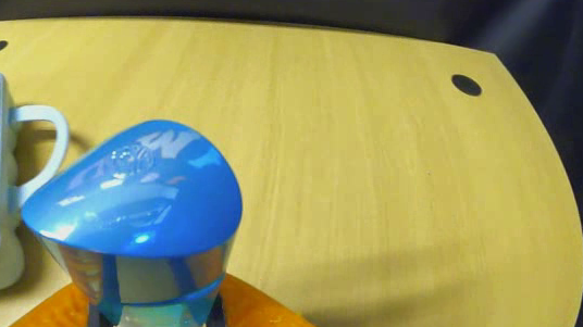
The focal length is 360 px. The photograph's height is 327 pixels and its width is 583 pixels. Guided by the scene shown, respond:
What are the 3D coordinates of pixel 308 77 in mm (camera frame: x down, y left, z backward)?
(-133, -28, -480)

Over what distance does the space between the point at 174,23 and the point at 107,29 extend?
131 mm

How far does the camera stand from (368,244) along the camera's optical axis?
317 millimetres

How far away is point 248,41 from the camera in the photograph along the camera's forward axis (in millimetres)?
534

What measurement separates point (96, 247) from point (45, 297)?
0.261 metres

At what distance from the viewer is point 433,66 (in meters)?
0.551

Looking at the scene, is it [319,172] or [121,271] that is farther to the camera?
[319,172]

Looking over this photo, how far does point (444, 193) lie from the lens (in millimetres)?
370

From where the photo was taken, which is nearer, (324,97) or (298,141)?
(298,141)

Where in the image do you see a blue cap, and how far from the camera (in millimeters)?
(134, 202), 64 millimeters

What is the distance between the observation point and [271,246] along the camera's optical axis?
0.992ft

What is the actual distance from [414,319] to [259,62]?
16.75 inches

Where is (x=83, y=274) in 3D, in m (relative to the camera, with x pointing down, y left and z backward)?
(0.031, 0.044, -0.066)

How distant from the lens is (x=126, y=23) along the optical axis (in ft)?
1.816

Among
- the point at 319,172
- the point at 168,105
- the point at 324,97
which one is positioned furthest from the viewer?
the point at 324,97

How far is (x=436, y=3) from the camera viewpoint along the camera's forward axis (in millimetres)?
554

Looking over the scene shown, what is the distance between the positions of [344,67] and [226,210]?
1.569 feet

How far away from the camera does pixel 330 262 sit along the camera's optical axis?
0.300 meters
